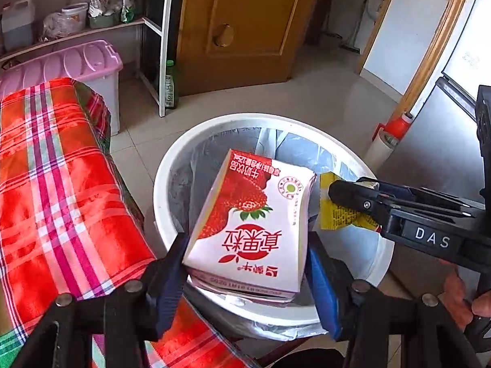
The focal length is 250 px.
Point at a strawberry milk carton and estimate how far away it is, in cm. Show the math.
Pixel: (248, 246)
Endpoints: (199, 215), (306, 237)
Apparent size = √((306 - 199)² + (237 - 215)²) = 109 px
True size ≈ 4.8 cm
Depth = focal length × true size / apparent size = 250 × 4.8 / 109 = 11.0 cm
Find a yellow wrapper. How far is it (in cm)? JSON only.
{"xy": [333, 216], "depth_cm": 18.0}
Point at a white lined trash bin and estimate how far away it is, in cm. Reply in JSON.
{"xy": [191, 162], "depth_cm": 26.6}
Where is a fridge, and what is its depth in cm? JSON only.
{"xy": [443, 149], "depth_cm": 49.2}
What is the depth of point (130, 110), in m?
1.051
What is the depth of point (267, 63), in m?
1.364
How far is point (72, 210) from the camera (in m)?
0.165
